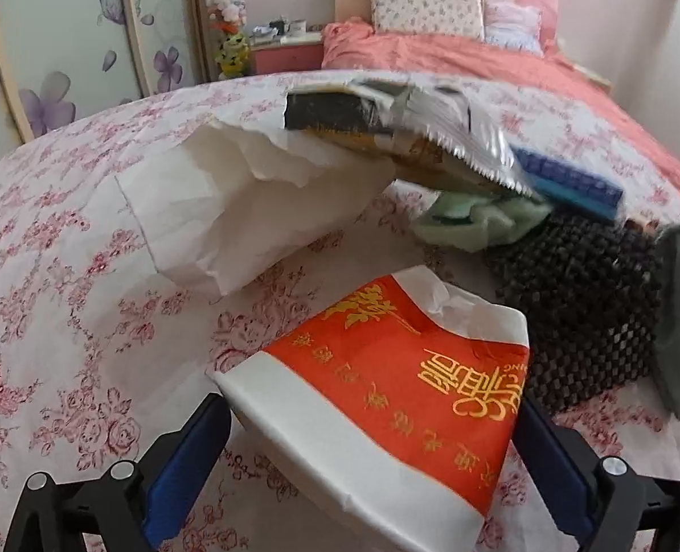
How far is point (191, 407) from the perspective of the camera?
4.78 inches

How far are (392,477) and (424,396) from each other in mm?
24

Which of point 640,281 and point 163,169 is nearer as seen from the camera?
point 640,281

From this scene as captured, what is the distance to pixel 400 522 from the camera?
0.206ft

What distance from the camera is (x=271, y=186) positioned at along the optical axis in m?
0.138

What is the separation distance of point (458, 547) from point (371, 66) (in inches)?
55.93

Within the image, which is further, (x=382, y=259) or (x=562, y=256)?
(x=382, y=259)

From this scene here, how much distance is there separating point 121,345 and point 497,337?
0.517 feet

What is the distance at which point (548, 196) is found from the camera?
0.144 m

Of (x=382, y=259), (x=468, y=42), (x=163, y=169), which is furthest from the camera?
(x=468, y=42)

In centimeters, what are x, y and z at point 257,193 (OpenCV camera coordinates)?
(-3.4, -3.4, 13.7)

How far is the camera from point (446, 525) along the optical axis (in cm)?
6.3

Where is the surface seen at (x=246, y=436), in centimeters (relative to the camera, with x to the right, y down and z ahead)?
(-3.5, 5.7, 11.5)

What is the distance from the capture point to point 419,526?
0.062 metres

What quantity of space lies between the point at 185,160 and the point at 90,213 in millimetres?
130

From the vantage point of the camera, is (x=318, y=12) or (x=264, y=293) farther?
(x=318, y=12)

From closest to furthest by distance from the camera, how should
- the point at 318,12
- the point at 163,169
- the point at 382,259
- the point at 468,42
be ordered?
the point at 163,169 < the point at 382,259 < the point at 468,42 < the point at 318,12

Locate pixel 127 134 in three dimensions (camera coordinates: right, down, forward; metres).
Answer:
(-0.221, -0.148, 0.294)

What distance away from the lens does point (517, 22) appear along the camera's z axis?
1576mm

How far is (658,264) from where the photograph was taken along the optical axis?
0.109 metres

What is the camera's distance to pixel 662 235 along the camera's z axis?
11.4cm

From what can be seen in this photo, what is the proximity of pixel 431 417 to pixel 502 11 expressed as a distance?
8.041 feet

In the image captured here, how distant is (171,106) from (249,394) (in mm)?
373
